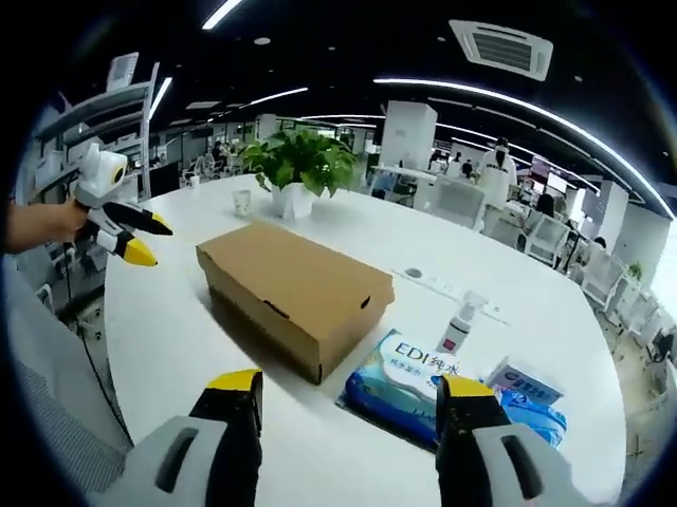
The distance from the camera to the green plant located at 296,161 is fifty-eight centimetres.
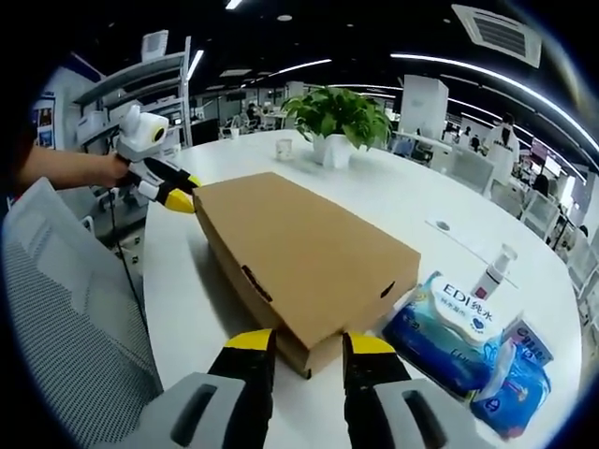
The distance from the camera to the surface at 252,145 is one hundred one centimetres.
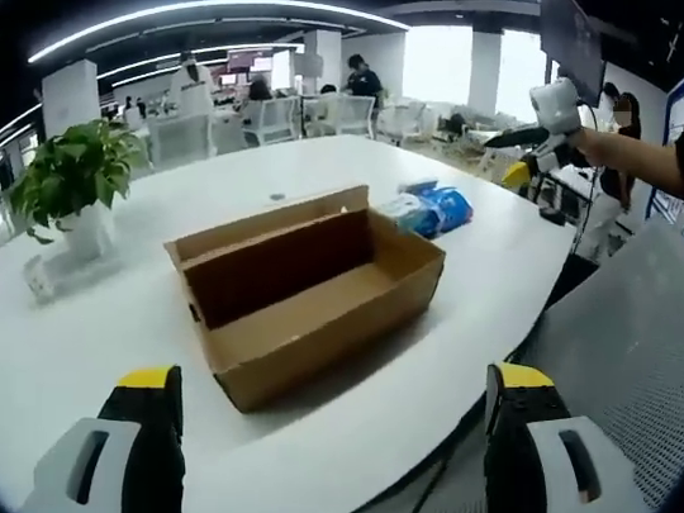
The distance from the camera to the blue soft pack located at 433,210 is forty-nine centimetres.
